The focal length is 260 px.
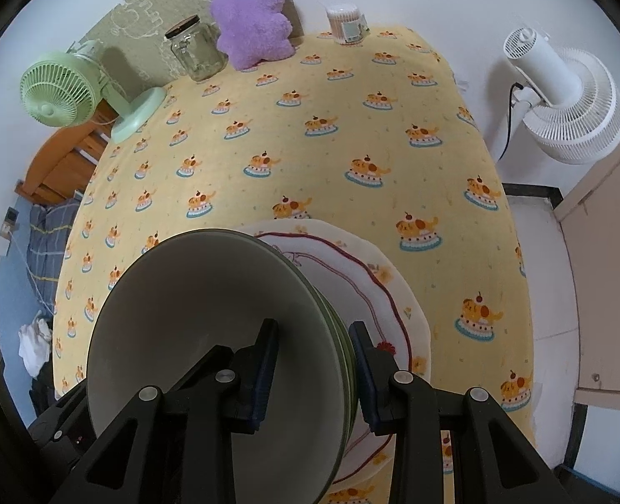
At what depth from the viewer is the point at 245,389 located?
7.0 cm

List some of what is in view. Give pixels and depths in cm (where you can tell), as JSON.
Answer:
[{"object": "green desk fan", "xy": [62, 93]}, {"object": "glass jar", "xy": [194, 53]}, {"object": "purple plush toy", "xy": [251, 20]}, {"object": "white floor fan", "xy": [563, 101]}, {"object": "cream plate", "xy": [388, 307], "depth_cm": 14.0}, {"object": "yellow tablecloth", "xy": [313, 165], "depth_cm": 25.1}]

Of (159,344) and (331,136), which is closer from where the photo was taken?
(159,344)

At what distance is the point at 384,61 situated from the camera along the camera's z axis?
0.298m

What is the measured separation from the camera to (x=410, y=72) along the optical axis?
0.277 metres

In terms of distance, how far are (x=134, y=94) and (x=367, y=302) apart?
75.1 centimetres

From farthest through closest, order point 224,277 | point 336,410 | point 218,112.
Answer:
1. point 218,112
2. point 224,277
3. point 336,410

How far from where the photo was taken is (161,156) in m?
0.334

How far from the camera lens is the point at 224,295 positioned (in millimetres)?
118

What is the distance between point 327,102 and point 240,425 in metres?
0.328

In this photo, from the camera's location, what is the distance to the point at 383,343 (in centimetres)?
13.7

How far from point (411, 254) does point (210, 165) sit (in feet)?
0.828

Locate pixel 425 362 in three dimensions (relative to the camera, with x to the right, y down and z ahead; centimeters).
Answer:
(6.9, 6.6, 13.2)

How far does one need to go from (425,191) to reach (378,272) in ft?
0.355

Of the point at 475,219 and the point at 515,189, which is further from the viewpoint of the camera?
the point at 515,189

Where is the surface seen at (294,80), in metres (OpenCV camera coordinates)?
(-0.023, -0.255, 0.320)

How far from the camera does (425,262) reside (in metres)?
0.193

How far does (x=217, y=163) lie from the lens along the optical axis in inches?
11.40
